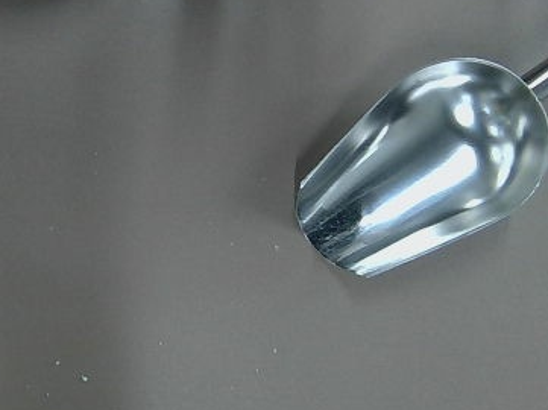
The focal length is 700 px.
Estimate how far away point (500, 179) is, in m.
0.409
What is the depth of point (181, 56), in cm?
44.6
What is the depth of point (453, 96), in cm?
41.0
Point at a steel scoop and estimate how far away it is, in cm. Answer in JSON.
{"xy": [428, 163], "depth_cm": 41.2}
